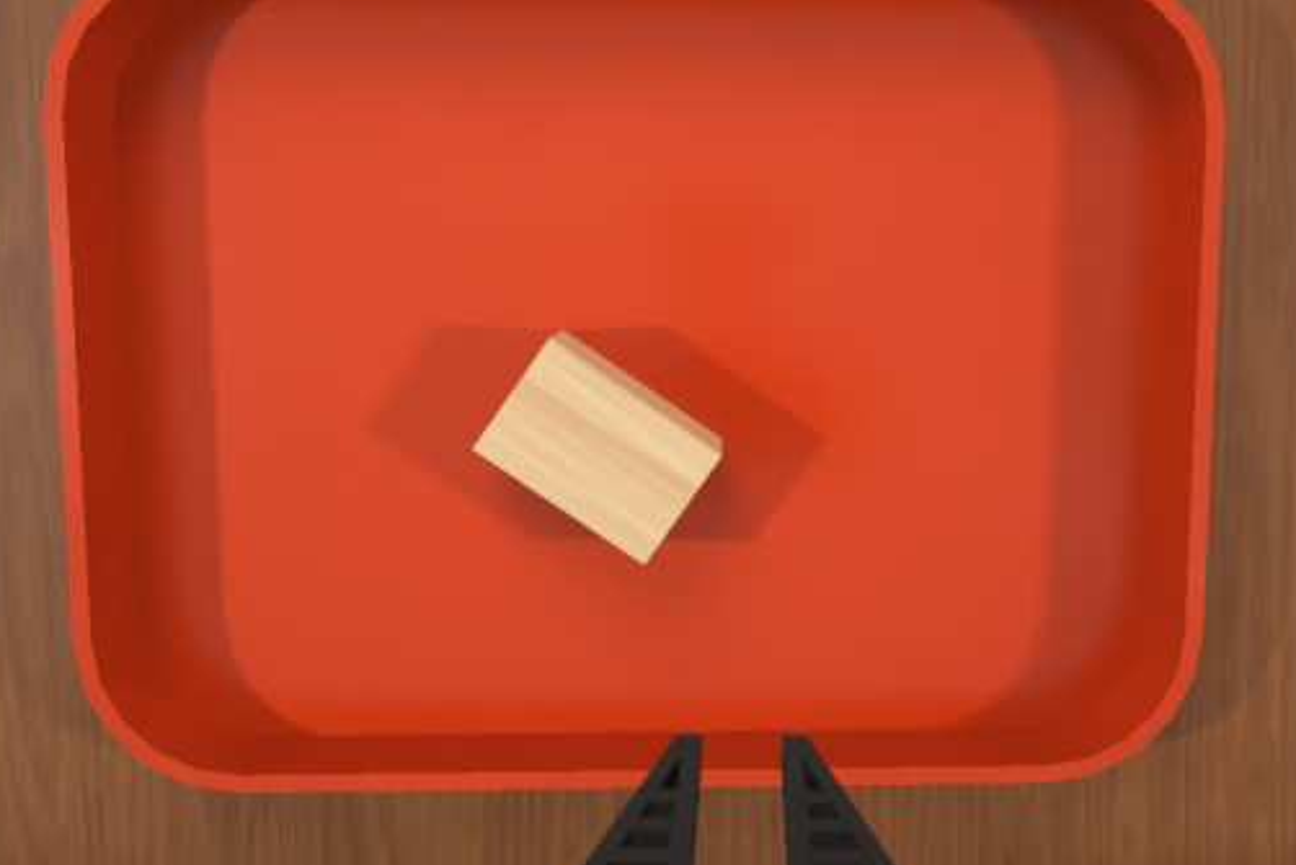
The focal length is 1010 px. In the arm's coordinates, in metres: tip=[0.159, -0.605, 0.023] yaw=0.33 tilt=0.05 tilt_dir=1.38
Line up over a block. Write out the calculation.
Block: pixel (600, 445)
Where the gripper would land: (732, 526)
Error right in the picture ≈ -0.029 m
Error up in the picture ≈ 0.024 m
Picture right, in the arm's axes = (cos(yaw), sin(yaw)) = (cos(0.33), sin(0.33)) = (0.946, 0.324)
Picture up, in the arm's axes = (-sin(yaw), cos(yaw)) = (-0.324, 0.946)
Move = error right × picture right + error up × picture up = -0.029 × (0.946, 0.324) + 0.024 × (-0.324, 0.946) = (-0.035, 0.013) m
Goal = tip + move = (0.159, -0.605) + (-0.035, 0.013) = (0.124, -0.592) m
Length of the move = √((-0.035)² + 0.013²) = 0.037 m
Already lined up (within 0.02 m)? 0.037 ≥ 0.02, so no
